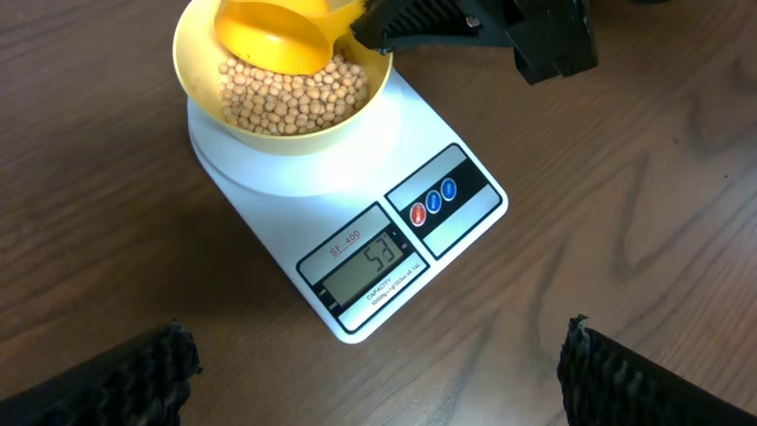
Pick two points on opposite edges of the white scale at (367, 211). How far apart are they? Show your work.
Actual span ≈ 15.1 cm
Edge pixels: (257, 236), (422, 99)
Span in the image = √((422 - 257)² + (236 - 99)²) = 214 px
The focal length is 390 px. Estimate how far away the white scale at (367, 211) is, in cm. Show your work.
Distance from the camera = focal length × actual span / span in the image = 390 × 15.1 / 214 = 27.5 cm
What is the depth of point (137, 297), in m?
0.239
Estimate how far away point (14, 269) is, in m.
0.237
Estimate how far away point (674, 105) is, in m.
0.336
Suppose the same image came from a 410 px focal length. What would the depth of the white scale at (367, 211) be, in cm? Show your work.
Distance from the camera = focal length × actual span / span in the image = 410 × 15.1 / 214 = 28.9 cm
